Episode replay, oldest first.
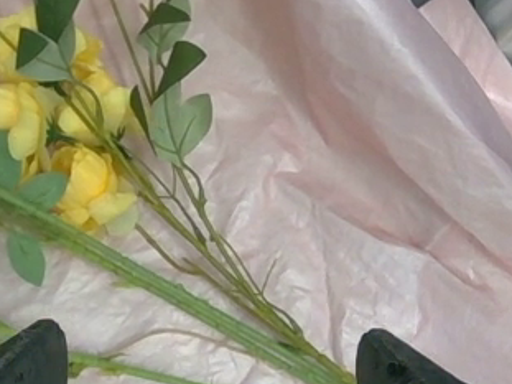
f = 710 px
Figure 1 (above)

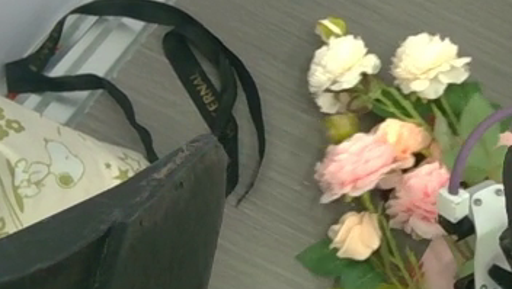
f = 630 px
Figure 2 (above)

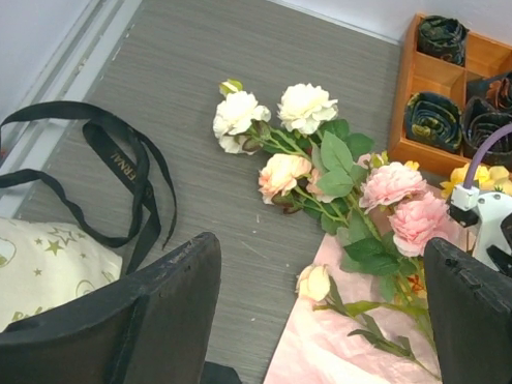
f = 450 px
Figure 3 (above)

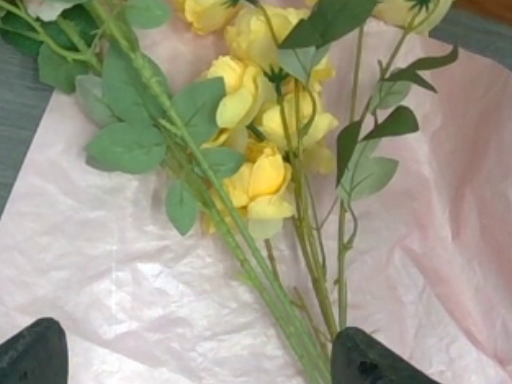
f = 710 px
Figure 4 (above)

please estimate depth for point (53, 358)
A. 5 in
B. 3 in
A.
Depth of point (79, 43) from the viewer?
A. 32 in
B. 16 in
B.
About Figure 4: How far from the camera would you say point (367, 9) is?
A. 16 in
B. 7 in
A.
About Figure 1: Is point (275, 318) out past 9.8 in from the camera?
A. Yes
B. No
A.
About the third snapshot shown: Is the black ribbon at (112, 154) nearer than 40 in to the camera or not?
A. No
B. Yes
B.
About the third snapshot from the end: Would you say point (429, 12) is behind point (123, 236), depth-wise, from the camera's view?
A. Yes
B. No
A.
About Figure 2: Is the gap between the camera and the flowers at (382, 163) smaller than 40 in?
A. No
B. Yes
B.
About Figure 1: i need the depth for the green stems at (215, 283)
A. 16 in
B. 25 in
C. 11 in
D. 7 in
A.
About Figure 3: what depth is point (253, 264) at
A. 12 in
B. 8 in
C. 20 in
C.
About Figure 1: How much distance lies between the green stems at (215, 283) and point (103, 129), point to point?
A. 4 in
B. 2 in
A.
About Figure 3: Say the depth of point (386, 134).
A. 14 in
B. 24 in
B.
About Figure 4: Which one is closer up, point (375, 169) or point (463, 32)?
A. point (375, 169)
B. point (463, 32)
A.
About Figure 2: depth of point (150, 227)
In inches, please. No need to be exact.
4 in.
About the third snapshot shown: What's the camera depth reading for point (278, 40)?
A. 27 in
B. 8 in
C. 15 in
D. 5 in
A.
